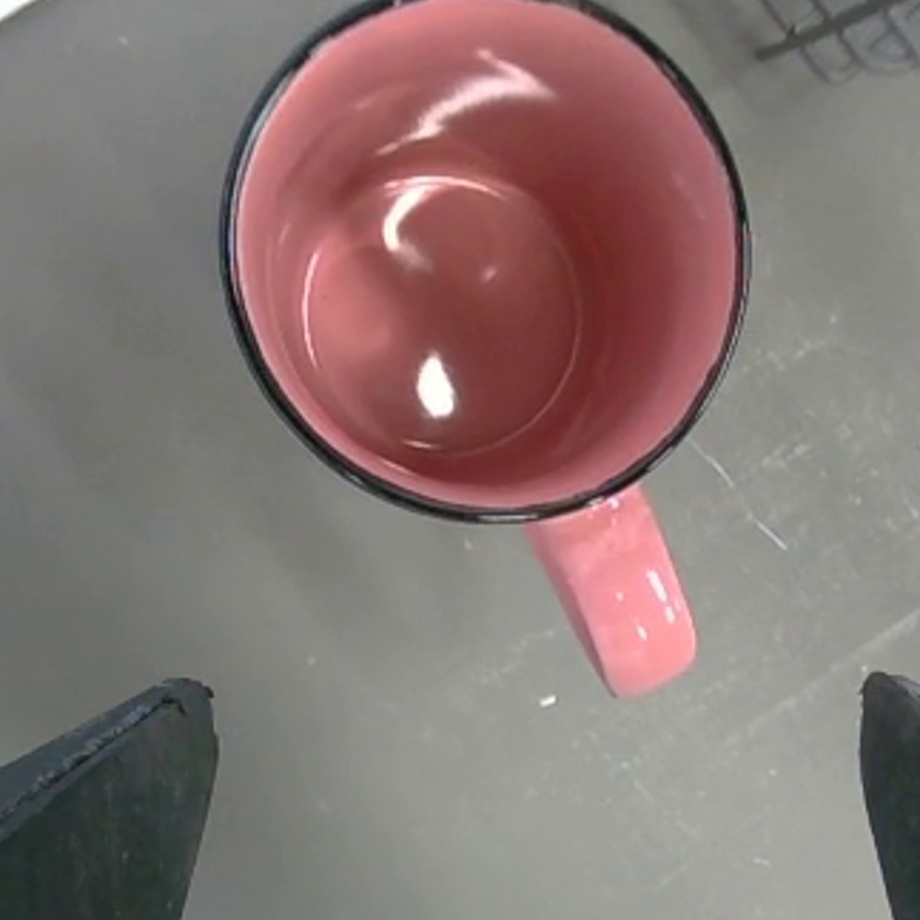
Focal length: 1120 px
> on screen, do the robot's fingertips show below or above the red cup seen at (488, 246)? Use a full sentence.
In the photo, the robot's fingertips are below the red cup seen at (488, 246).
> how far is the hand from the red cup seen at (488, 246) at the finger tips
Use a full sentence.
Right now, the red cup seen at (488, 246) is 17.2 centimetres from the gripper tips.
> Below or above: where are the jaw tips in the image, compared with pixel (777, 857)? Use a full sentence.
The jaw tips appear above pixel (777, 857) in the image.
